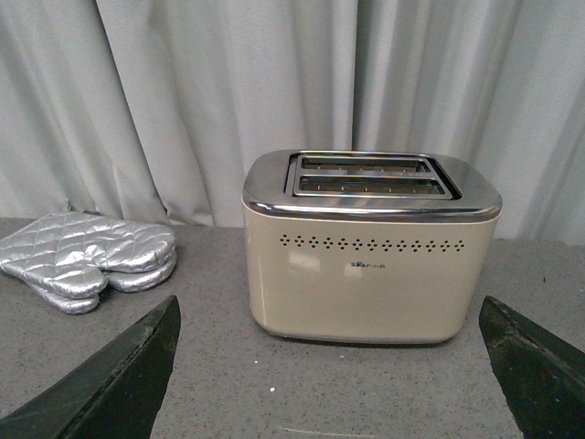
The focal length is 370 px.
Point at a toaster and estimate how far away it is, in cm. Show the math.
Pixel: (370, 248)
Endpoints: (246, 243), (486, 252)
Size in pixels = √((486 - 246)² + (252 - 243)²) = 240 px
True size ≈ 23.1 cm
Depth = focal length · true size / size in pixels = 370 · 23.1 / 240 = 35.6 cm
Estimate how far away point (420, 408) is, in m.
0.351
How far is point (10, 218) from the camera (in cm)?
66.0
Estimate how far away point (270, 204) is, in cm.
33.0
